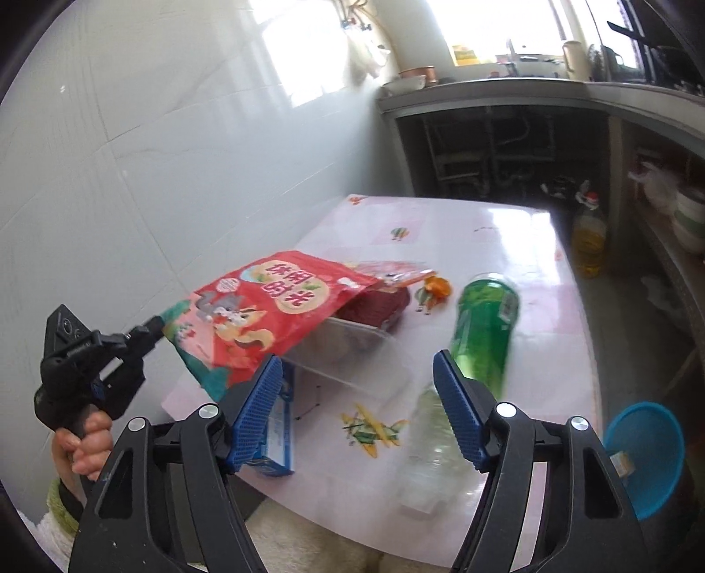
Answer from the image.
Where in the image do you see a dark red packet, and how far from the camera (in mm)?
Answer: 375,304, 303 millimeters
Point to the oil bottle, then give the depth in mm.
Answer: 588,240, 757 millimeters
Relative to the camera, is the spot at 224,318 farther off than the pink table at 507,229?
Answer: nope
